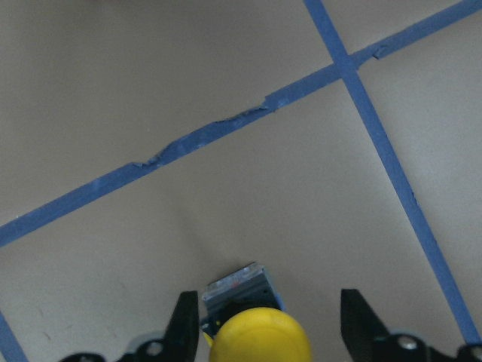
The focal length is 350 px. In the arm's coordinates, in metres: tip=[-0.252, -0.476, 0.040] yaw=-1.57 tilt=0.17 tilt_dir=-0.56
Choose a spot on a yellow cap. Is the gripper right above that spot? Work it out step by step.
Yellow cap: pixel (260, 335)
Going straight down, the gripper lands at: (269, 309)
Offset right in the picture ≈ -0.008 m
Offset up in the picture ≈ 0.000 m
Picture right, in the arm's axes = (cos(yaw), sin(yaw)) = (cos(-1.57), sin(-1.57)) = (0.001, -1.000)
Picture up, in the arm's axes = (-sin(yaw), cos(yaw)) = (1.000, 0.001)
Move = offset right * picture right + offset up * picture up = -0.008 * (0.001, -1.000) + 0.000 * (1.000, 0.001) = (0.000, 0.008) m
New position = tip + move = (-0.252, -0.476) + (0.000, 0.008) = (-0.252, -0.468) m
Distance to move = sqrt(0.000^2 + 0.008^2) = 0.008 m
Lined up (within 0.02 m)? 0.008 < 0.02, so yes
